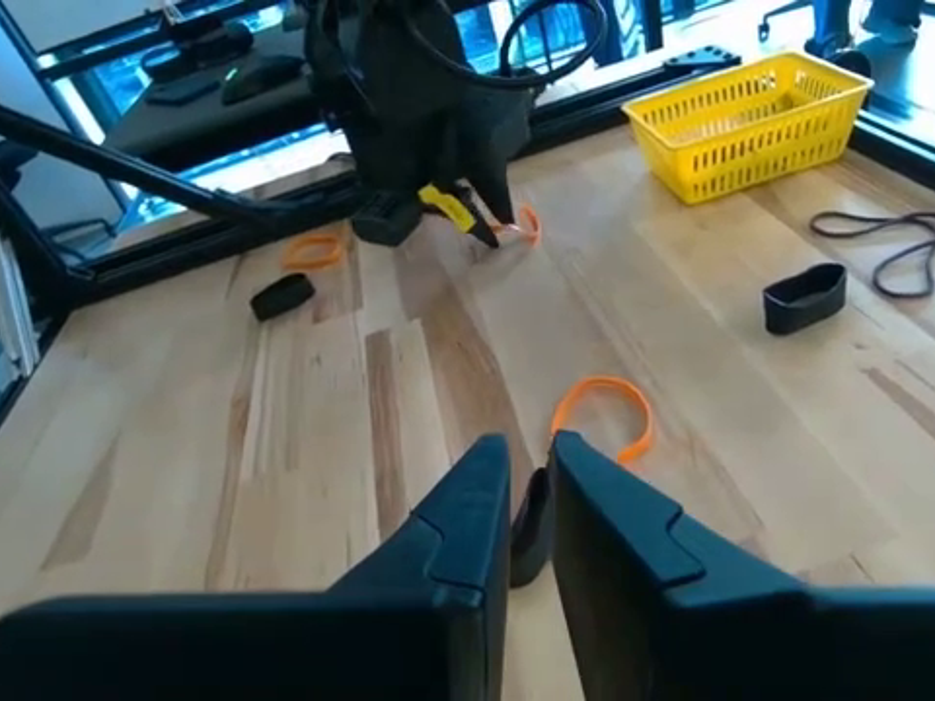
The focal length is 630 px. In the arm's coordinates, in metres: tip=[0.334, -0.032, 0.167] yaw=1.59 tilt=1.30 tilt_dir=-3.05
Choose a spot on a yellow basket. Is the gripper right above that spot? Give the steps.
Yellow basket: at (762, 127)
Spot straight below the gripper: below the image
Error right in the image ~ 0.172 m
Error up in the image ~ 0.381 m
Image right, in the arm's axes = (cos(yaw), sin(yaw)) = (cos(1.59), sin(1.59)) = (-0.019, 1.000)
Image up, in the arm's axes = (-sin(yaw), cos(yaw)) = (-1.000, -0.019)
Move = error right * image right + error up * image up = 0.172 * (-0.019, 1.000) + 0.381 * (-1.000, -0.019) = (-0.384, 0.165) m
Target = tip + move = (0.334, -0.032) + (-0.384, 0.165) = (-0.050, 0.133) m
Length of the move = sqrt((-0.384)**2 + 0.165**2) = 0.418 m
Lined up (within 0.02 m)? 0.418 >= 0.02, so no
